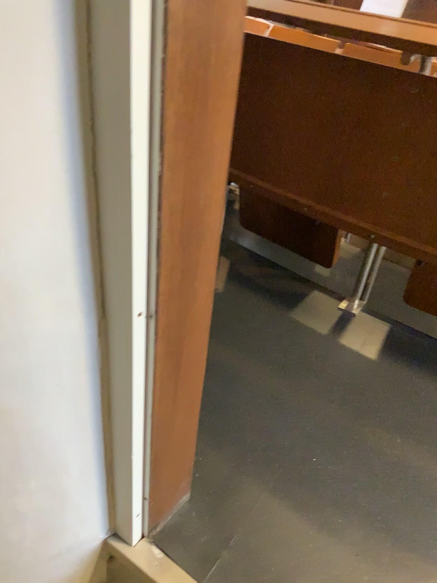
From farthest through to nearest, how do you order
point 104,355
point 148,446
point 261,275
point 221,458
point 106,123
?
1. point 261,275
2. point 221,458
3. point 148,446
4. point 104,355
5. point 106,123

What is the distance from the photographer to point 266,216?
171 cm

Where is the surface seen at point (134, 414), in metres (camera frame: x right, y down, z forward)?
(-0.12, 0.18, 0.68)

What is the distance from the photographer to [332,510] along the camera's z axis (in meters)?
0.95

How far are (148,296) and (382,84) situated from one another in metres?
0.90

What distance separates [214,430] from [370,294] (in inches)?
47.8

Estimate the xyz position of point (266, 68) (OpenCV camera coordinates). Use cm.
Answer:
(13, -60, 134)

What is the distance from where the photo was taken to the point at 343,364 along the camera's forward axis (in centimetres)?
131

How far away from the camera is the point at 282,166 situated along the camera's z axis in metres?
1.46

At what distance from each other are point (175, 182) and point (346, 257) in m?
2.06

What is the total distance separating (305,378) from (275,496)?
0.36m

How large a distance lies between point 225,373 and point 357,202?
1.95 feet

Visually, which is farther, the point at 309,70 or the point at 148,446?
the point at 309,70

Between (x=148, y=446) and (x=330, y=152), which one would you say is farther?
(x=330, y=152)

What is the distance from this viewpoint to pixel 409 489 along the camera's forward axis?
1.01m

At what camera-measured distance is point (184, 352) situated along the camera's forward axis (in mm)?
688

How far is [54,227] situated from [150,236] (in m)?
0.10

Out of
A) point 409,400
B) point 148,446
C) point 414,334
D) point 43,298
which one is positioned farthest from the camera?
point 414,334

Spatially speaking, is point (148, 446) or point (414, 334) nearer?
point (148, 446)

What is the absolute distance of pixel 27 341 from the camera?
1.83 feet

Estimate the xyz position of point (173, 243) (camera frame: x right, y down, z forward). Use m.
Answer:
(-0.05, -0.05, 0.53)

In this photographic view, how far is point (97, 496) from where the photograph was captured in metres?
0.80

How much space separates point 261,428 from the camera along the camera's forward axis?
110 centimetres
